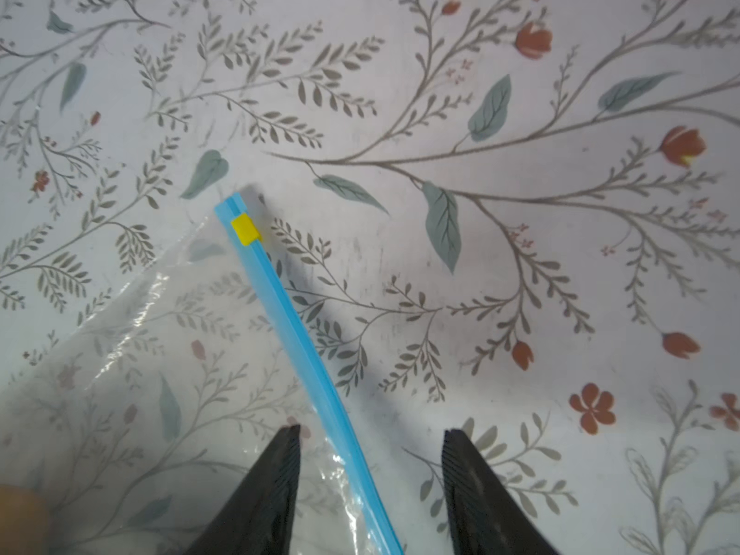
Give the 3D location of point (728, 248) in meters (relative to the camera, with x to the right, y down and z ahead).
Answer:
(0.140, -0.011, 0.120)

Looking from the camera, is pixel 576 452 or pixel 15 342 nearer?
pixel 576 452

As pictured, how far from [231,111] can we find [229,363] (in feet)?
0.415

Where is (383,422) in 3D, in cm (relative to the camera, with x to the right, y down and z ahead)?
(0.6, 6.1, 14.0)

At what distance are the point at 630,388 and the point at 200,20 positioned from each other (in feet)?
0.911

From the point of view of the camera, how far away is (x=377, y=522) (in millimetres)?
117

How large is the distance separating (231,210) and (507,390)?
0.148 m

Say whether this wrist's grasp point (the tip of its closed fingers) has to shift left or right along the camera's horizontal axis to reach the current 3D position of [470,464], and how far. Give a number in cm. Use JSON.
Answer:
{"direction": "right", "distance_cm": 2.5}

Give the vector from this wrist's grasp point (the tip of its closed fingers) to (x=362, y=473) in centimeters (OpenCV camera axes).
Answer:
(-0.3, 2.3, 2.6)

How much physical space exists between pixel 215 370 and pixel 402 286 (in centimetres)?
10.3

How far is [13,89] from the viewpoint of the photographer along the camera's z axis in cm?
20.4

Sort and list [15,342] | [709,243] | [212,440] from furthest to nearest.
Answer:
[15,342], [212,440], [709,243]

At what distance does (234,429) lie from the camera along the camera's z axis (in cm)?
15.5

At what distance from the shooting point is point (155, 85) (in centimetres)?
18.1

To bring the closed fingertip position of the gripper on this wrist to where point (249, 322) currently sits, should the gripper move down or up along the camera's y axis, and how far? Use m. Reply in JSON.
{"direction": "up", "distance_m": 0.027}

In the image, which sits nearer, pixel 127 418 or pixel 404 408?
pixel 404 408

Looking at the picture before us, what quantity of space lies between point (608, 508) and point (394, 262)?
0.124m

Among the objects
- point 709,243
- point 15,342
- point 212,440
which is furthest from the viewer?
point 15,342

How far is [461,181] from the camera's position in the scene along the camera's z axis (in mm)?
142

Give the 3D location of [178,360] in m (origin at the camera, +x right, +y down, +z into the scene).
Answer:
(-0.100, 0.041, 0.164)

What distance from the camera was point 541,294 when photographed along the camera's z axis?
13.2 centimetres

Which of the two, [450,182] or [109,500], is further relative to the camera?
[109,500]

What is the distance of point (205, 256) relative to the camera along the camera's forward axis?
0.165 metres

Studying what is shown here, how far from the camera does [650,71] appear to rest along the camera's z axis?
12.9cm

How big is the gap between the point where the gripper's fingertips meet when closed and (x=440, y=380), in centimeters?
5.2

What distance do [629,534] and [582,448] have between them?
1.24 inches

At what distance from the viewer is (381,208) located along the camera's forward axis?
0.148 meters
